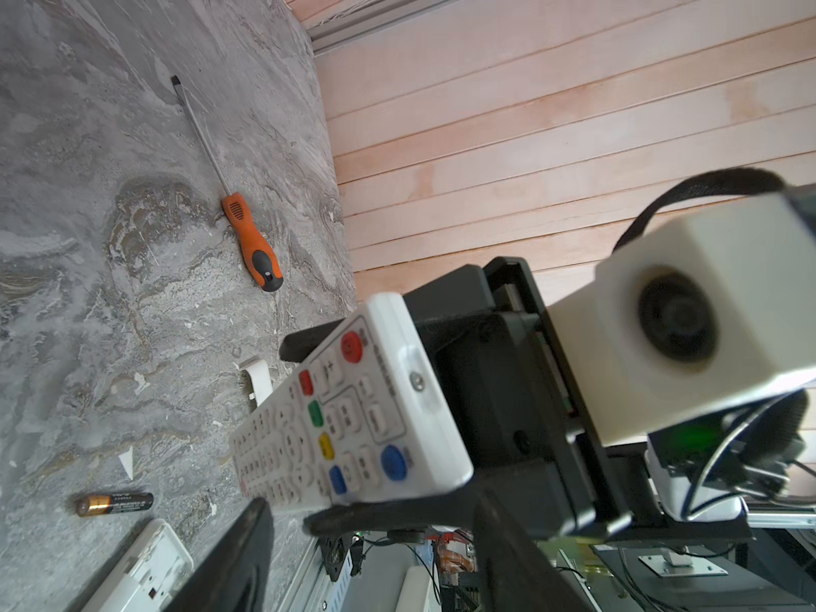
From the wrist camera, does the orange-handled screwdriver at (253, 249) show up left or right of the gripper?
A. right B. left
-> B
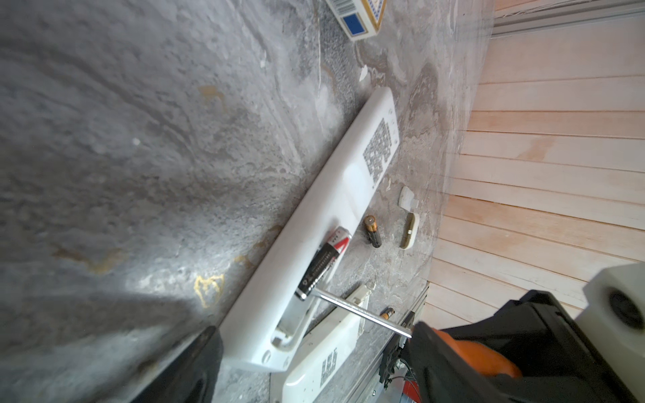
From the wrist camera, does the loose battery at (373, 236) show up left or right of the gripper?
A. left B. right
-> B
